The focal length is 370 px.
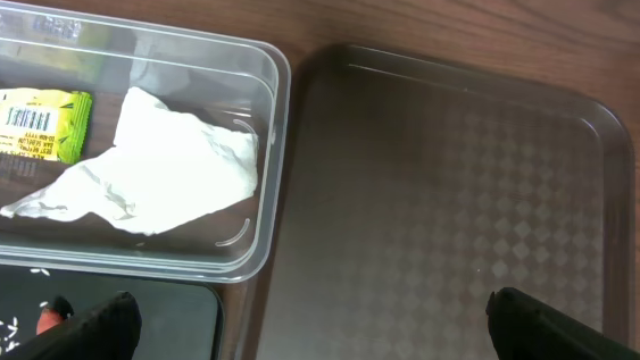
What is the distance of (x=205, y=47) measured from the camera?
209 millimetres

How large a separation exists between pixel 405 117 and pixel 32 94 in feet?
0.928

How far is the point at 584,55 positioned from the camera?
35.1 cm

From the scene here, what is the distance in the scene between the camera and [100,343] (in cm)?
7.8

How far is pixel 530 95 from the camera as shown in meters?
0.326

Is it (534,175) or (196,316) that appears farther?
(534,175)

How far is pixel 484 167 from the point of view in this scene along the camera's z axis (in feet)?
1.032

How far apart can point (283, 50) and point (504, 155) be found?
0.686 ft

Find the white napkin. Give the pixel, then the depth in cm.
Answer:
(159, 161), 26.6 cm

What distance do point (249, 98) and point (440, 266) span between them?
19.8 cm

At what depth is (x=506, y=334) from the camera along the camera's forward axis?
0.090 meters

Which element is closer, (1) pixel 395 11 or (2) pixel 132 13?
(2) pixel 132 13

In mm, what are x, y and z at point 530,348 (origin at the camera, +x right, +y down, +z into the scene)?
(46, 37, 80)

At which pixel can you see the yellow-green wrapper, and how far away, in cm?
(28, 127), 25.1 cm

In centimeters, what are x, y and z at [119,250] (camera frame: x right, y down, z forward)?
(-14.5, 5.1, 26.4)

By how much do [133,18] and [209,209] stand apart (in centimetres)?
17.5

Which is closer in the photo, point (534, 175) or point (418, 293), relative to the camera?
point (418, 293)

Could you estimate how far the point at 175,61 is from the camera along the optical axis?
224mm

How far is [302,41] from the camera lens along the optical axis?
1.037 ft
